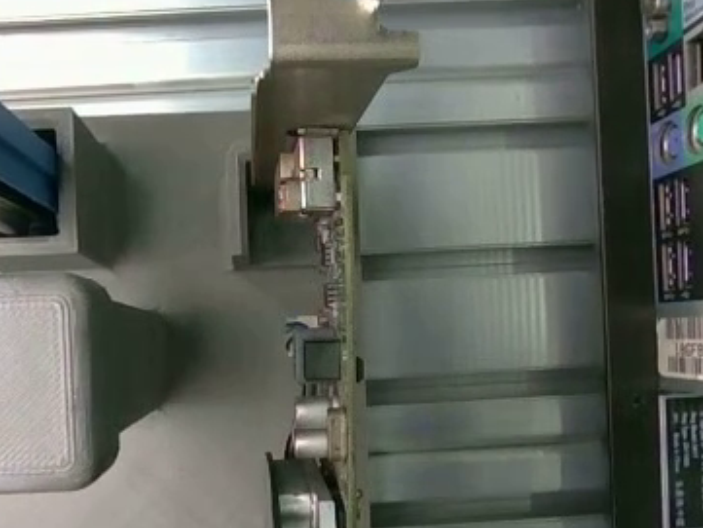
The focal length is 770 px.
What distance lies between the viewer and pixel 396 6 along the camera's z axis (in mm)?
257

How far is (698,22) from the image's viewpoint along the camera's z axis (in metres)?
0.218

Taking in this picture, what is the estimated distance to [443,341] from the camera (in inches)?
9.79

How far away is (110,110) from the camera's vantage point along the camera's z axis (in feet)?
0.804

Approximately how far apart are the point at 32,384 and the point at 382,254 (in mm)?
165

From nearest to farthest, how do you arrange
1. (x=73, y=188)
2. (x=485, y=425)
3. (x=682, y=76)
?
(x=73, y=188), (x=682, y=76), (x=485, y=425)

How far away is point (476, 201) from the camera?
253 millimetres

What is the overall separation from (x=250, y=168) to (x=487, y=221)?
0.087m

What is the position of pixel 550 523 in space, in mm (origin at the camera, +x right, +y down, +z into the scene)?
(64, 84, 247)

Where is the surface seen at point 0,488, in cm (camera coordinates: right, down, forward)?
(-4.5, 2.9, 9.3)

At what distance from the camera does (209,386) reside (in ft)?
0.771

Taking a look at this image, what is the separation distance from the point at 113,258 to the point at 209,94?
0.061m

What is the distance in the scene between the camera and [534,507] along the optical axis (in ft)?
0.810

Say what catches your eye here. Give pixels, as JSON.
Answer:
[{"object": "gpu", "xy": [330, 351]}]

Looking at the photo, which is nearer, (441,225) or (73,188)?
(73,188)

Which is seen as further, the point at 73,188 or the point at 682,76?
the point at 682,76

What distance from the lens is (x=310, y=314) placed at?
0.240 m

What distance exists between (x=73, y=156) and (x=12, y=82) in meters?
0.066
